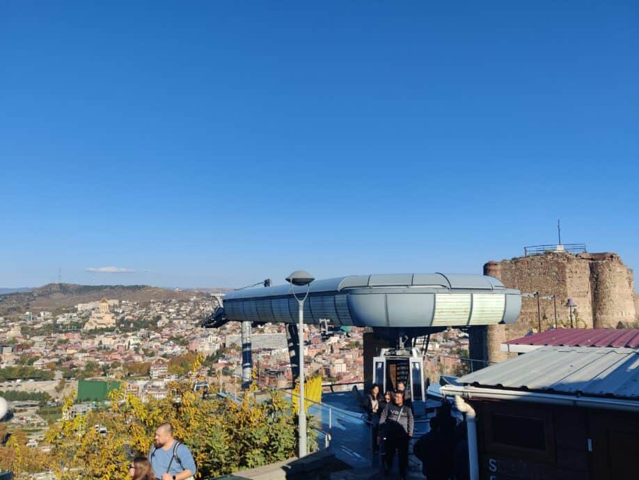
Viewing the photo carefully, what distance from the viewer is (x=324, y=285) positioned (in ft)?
61.7

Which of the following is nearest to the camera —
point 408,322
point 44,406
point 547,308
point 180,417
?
point 180,417

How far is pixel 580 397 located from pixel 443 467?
2.05 m

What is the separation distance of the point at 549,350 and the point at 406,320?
6.95 meters

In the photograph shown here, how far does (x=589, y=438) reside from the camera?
5.28m

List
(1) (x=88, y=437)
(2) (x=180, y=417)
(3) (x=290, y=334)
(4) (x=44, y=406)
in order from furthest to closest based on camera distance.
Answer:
(4) (x=44, y=406) > (3) (x=290, y=334) > (2) (x=180, y=417) > (1) (x=88, y=437)

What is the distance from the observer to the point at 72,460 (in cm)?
708

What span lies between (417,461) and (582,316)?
28903 millimetres

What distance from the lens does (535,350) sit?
9425mm

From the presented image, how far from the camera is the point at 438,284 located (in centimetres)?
1631

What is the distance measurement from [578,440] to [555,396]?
529 mm

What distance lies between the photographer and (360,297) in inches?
651

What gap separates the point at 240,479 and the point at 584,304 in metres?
33.6

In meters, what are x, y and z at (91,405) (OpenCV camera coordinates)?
(-4.11, 2.99, 8.18)

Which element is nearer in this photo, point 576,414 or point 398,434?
point 576,414

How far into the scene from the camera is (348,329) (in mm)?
19138

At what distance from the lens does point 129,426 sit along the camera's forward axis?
7.84 meters

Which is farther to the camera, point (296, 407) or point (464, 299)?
point (464, 299)

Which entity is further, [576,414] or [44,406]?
[44,406]

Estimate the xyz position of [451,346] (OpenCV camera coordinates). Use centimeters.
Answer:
(1792, 1450, 6156)

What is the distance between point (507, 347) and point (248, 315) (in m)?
18.8

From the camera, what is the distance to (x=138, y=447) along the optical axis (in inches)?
288

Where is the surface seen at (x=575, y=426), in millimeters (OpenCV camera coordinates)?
(3037, 2218, 5385)
